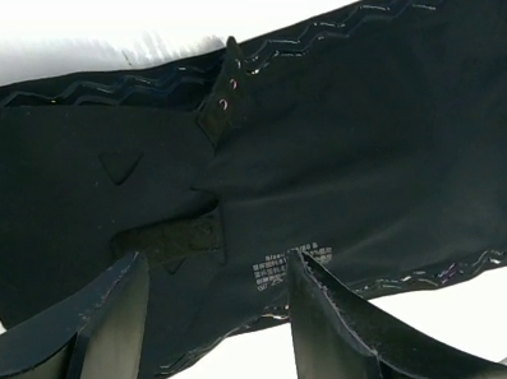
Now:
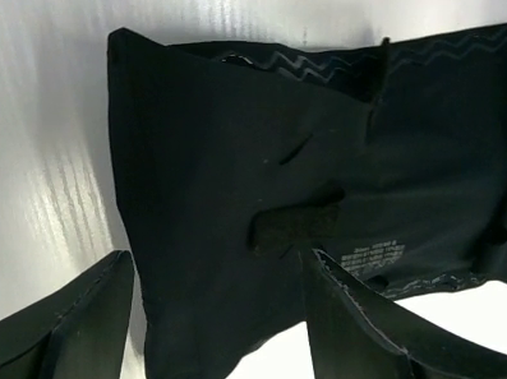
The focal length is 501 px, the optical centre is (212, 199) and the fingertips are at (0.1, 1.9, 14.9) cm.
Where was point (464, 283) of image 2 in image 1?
[449, 277]
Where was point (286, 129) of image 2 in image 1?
[104, 151]
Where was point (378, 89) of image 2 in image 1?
[208, 94]
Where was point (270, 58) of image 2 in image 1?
[67, 89]
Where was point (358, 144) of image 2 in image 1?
[207, 153]
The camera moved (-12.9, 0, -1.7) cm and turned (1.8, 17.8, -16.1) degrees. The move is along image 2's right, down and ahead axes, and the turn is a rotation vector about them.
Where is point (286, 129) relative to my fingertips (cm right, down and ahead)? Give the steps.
In image 1: (104, 151)
Lens distortion: small
Corrected for the turn = (104, 151) rotated by (-1.8, -17.8, 16.1) degrees = (-55, 107)
Parallax in x = -55 - 286 = -341 px
Pixels from centre = -55 - 212 = -267 px
Depth = (focal length * move right - pixels from centre * move ahead) / parallax = (501 * (-12.9) - (-267) * (-1.7)) / (-341) = (-6462.9 - 453.9) / (-341) = -6916.8 / (-341) = 20.3 cm
Right of the camera = (x - centre x) * depth / focal length = (286 - 212) * 20.3 / 501 = 3.0 cm
Down from the camera = (y - centre y) * depth / focal length = (129 - 199) * 20.3 / 501 = -2.8 cm
From the fingertips = (right, down, depth) - fingertips = (3.0, -2.8, 20.3) - (0.1, 1.9, 14.9) = (2.9, -4.7, 5.4) cm
Between the fingers? no
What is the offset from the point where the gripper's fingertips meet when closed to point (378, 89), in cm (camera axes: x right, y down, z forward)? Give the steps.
In image 1: (208, 94)
Lens distortion: small
Corrected for the turn = (208, 94) rotated by (-1.8, -17.8, 16.1) degrees = (79, 87)
Parallax in x = 79 - 378 = -299 px
Pixels from centre = 79 - 212 = -133 px
Depth = (focal length * move right - pixels from centre * move ahead) / parallax = (501 * (-12.9) - (-133) * (-1.7)) / (-299) = (-6462.9 - 226.1) / (-299) = -6689 / (-299) = 22.4 cm
Right of the camera = (x - centre x) * depth / focal length = (378 - 212) * 22.4 / 501 = 7.4 cm
Down from the camera = (y - centre y) * depth / focal length = (89 - 199) * 22.4 / 501 = -4.9 cm
From the fingertips = (right, down, depth) - fingertips = (7.4, -4.9, 22.4) - (0.1, 1.9, 14.9) = (7.3, -6.8, 7.5) cm
Between the fingers? no
